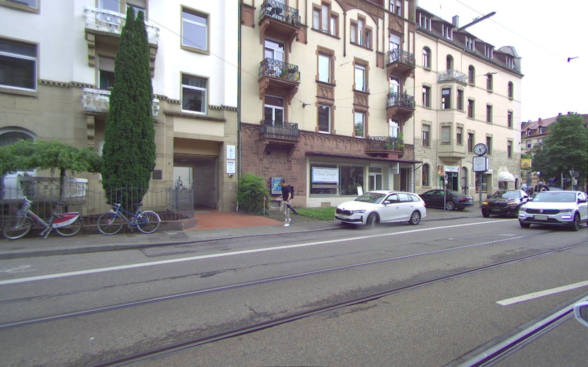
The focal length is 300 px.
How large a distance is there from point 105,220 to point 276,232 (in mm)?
5241

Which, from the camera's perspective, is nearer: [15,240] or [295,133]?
[15,240]

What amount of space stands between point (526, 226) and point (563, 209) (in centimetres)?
156

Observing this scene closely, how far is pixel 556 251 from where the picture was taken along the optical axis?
7.07 metres

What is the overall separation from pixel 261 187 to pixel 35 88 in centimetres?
1060

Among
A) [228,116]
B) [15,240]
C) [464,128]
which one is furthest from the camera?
[464,128]

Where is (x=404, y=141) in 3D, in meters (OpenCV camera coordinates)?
(9.44, -3.69, 26.27)

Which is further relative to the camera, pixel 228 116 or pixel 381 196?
pixel 228 116

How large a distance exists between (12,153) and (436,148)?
29242mm

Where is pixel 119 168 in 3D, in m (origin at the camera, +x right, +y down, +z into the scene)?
(-5.79, -0.56, 9.91)

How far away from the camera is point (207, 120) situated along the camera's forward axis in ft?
54.9

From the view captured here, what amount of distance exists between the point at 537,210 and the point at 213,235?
12704mm

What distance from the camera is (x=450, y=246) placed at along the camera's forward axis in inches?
302

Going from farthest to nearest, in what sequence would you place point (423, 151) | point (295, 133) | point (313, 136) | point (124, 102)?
point (423, 151)
point (313, 136)
point (295, 133)
point (124, 102)

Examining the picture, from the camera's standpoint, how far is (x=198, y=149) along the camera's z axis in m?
17.4

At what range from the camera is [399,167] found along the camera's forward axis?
27.5 m

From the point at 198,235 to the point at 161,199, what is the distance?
23.7ft

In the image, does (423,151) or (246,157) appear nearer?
(246,157)

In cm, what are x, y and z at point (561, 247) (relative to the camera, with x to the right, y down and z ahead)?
(660, 149, 750)

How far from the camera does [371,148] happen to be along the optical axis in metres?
23.5

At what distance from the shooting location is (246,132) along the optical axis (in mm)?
18256

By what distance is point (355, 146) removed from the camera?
2306 cm

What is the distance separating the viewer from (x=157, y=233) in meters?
9.18
